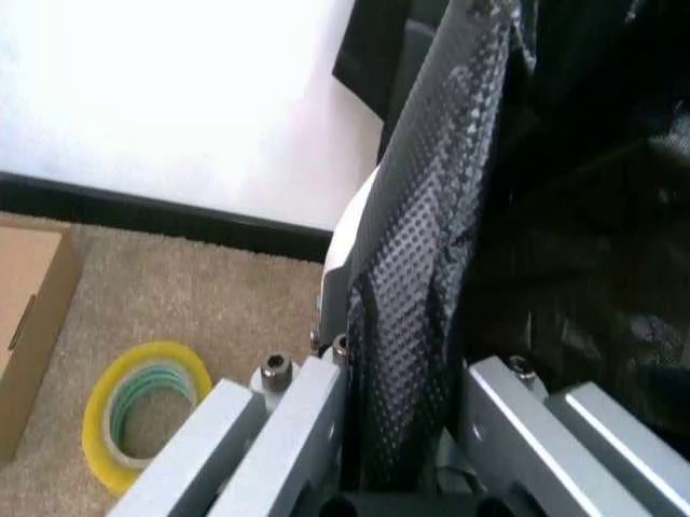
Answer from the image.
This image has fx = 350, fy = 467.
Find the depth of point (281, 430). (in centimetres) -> 6.9 centimetres
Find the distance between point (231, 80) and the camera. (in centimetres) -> 38.4 centimetres
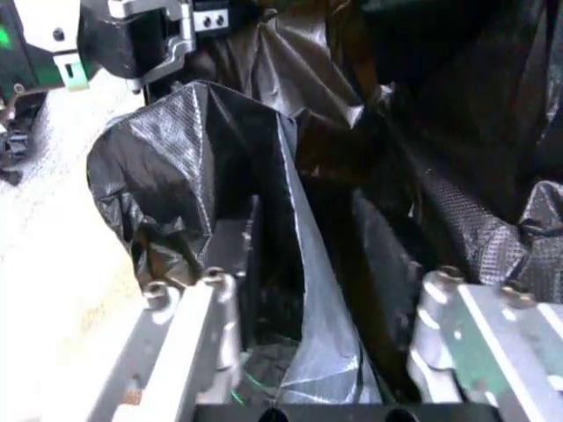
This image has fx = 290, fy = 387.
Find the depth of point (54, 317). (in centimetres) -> 61.6 centimetres
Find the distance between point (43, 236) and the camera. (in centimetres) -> 69.0 centimetres
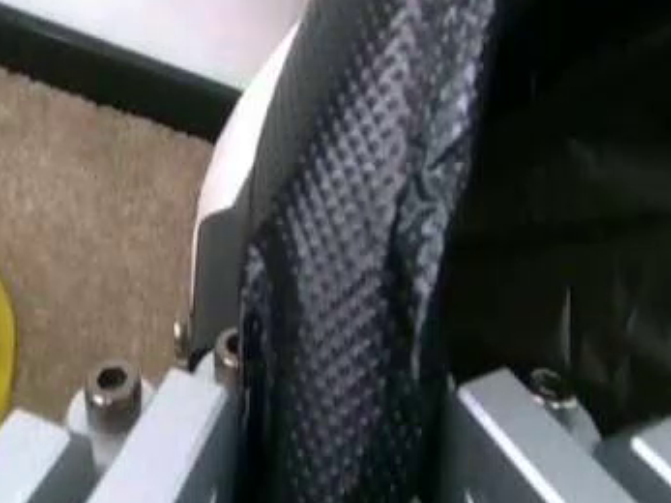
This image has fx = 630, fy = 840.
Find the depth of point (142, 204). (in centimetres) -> 50.1 centimetres
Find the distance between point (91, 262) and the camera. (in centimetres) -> 46.2 centimetres
